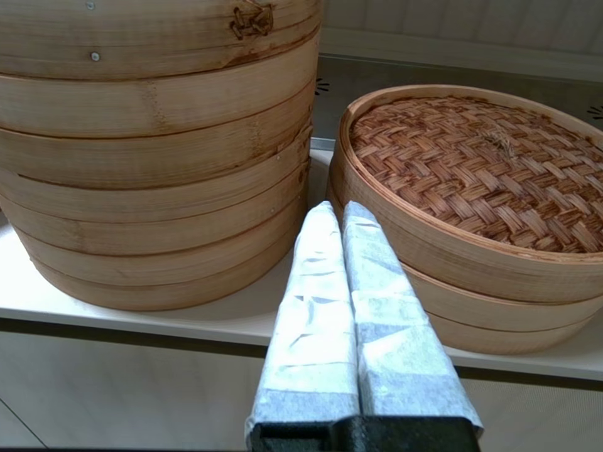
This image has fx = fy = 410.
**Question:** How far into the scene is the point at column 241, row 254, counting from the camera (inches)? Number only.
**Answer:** 12.7

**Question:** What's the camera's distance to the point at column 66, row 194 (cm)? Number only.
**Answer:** 24.8

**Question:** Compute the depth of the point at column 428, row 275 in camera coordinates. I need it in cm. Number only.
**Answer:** 29.4

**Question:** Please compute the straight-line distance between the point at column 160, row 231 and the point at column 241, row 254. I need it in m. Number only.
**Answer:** 0.071

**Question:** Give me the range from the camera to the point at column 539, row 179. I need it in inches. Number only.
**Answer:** 12.5

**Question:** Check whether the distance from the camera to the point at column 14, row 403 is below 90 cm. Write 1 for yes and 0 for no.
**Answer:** 1

